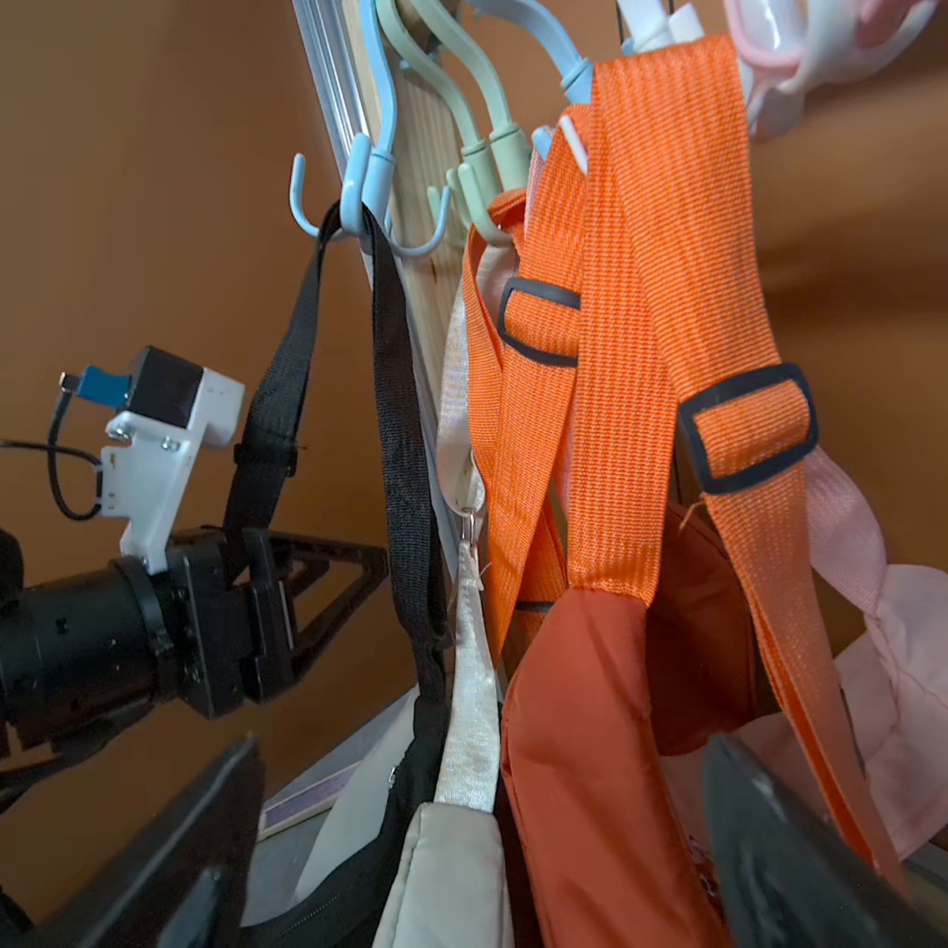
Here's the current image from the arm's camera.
Which do the jaws come closer to, the pink bag at (932, 680) or the cream bag at (448, 870)?

The cream bag

